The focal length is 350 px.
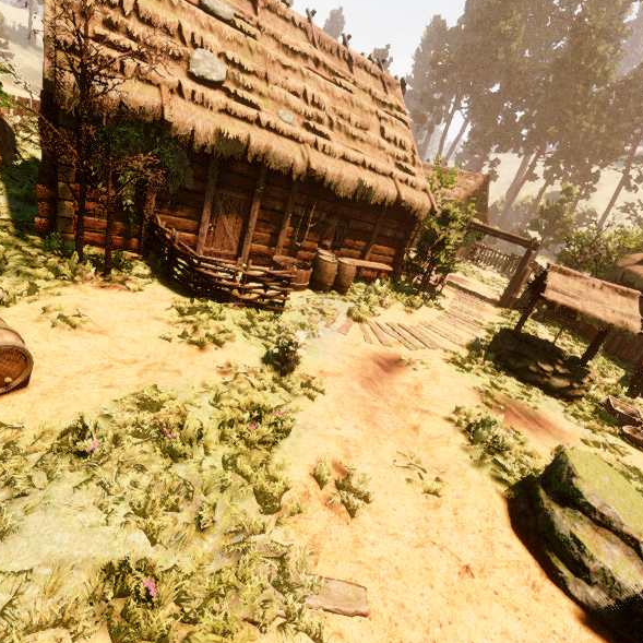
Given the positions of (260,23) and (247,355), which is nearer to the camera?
(247,355)

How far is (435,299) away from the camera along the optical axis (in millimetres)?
15140

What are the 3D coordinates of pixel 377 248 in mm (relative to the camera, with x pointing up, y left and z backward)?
(2935, -2244, -14113)

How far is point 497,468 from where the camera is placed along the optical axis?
17.3ft

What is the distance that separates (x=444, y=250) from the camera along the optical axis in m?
12.5

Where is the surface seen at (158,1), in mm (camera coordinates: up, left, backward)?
(7849, 3993, -8602)

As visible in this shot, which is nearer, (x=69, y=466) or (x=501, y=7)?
(x=69, y=466)

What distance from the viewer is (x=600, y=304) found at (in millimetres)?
8357

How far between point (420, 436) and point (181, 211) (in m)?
8.13

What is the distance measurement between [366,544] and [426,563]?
72cm

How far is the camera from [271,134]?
31.9 ft

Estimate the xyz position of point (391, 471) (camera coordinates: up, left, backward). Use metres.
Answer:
(-2.07, -0.97, -4.83)

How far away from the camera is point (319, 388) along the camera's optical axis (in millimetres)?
6045

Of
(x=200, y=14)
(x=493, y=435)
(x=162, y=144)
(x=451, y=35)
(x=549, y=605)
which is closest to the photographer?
(x=549, y=605)

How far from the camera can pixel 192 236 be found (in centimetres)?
982

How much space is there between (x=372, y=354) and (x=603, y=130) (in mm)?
57629

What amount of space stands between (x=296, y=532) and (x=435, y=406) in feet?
12.9

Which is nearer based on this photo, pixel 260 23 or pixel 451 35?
pixel 260 23

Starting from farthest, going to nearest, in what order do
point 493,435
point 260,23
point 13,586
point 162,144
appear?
1. point 260,23
2. point 162,144
3. point 493,435
4. point 13,586

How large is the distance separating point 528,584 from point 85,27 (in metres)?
10.1

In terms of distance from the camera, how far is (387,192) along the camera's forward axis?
41.0 feet

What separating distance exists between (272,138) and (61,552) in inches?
388

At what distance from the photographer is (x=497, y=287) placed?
2472cm
